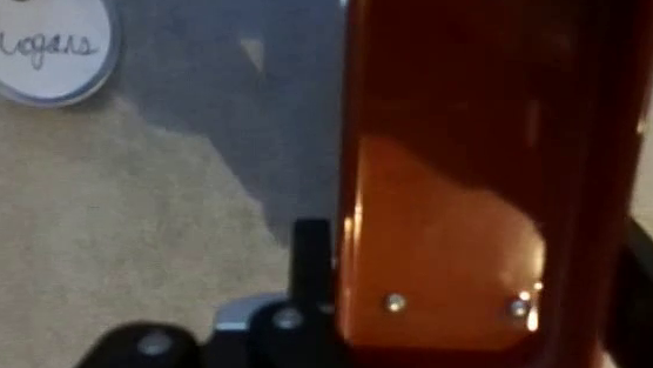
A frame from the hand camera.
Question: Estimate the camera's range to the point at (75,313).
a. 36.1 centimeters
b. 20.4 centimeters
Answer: b.

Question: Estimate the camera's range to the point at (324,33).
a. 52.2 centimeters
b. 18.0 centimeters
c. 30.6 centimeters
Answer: b.

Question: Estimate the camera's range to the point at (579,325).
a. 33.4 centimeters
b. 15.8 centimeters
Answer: b.

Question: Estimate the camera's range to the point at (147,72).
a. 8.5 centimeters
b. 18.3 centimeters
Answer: b.

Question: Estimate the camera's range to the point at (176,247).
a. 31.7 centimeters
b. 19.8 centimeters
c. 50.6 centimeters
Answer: b.

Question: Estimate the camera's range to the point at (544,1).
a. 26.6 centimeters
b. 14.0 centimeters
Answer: b.

